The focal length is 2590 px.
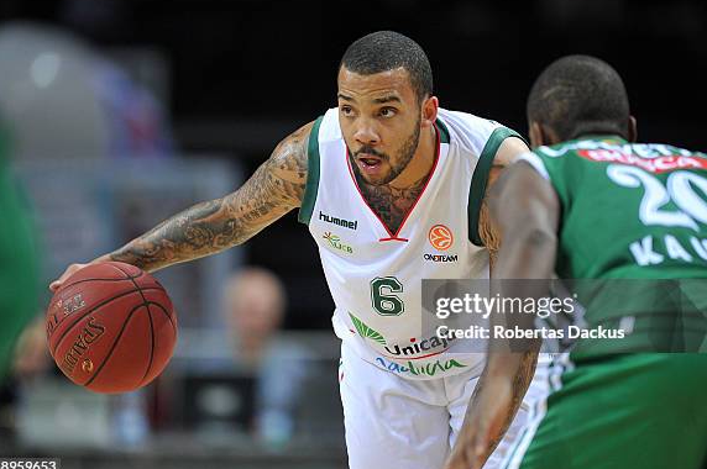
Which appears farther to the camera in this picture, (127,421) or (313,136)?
(127,421)

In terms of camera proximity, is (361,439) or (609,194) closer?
(609,194)

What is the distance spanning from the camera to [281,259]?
81.3 ft

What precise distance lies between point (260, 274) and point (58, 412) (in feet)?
7.51

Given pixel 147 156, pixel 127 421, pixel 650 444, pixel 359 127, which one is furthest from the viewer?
pixel 147 156

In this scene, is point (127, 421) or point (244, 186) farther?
point (127, 421)

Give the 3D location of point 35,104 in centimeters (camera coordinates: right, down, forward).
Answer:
(-247, -101, 2008)

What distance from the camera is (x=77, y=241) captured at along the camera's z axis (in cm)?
2005

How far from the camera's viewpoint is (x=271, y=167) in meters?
9.73

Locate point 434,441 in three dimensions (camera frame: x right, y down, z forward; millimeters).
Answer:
(308, 786, 9844)

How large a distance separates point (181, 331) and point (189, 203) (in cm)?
189

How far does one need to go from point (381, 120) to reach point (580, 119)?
76 centimetres

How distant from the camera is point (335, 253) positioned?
9.66m

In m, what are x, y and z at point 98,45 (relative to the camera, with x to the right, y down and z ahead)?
(-2.47, -1.84, 25.11)

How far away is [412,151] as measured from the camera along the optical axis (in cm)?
912

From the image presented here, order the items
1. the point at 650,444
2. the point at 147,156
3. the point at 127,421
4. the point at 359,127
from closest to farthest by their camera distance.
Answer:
1. the point at 650,444
2. the point at 359,127
3. the point at 127,421
4. the point at 147,156

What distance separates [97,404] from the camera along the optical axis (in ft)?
52.9

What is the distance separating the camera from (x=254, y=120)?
82.3 feet

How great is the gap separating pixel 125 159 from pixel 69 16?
15.7 feet

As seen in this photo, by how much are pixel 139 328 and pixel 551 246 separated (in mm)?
2905

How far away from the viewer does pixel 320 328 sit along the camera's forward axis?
76.5ft

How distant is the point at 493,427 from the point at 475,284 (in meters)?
2.31

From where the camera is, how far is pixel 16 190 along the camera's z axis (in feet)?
22.8
